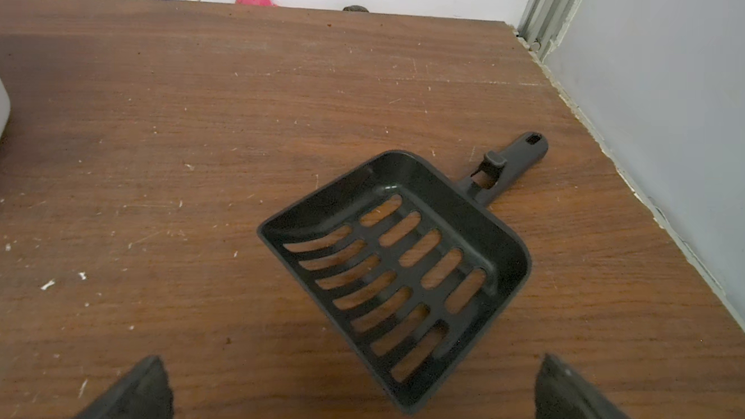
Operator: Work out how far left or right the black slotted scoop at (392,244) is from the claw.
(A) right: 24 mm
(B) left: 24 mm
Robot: (A)
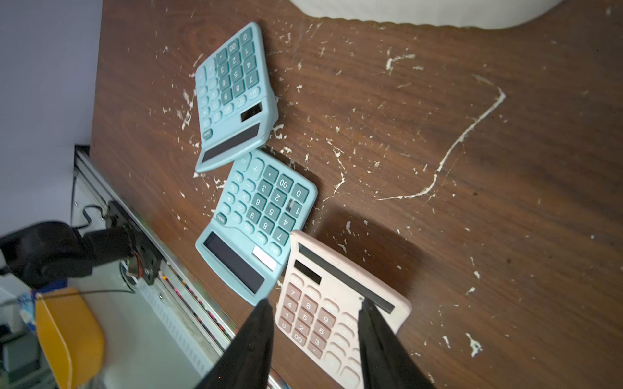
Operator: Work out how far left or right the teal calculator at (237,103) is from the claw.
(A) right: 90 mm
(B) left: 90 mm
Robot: (B)
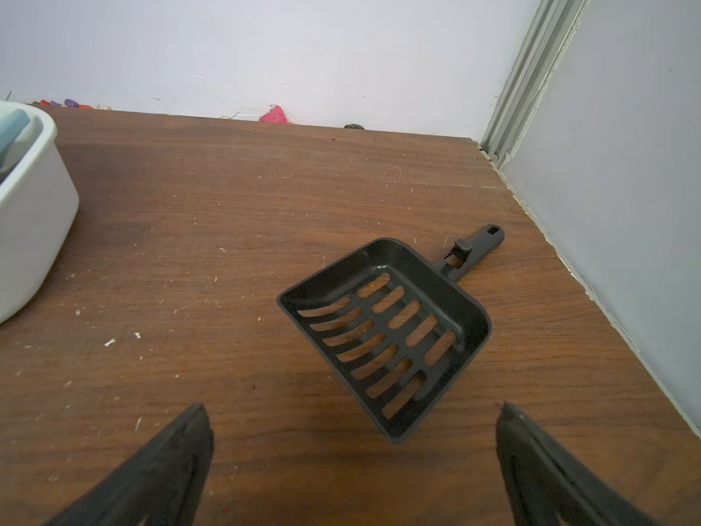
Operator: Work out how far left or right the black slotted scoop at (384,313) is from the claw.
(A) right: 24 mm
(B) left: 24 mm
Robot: (A)
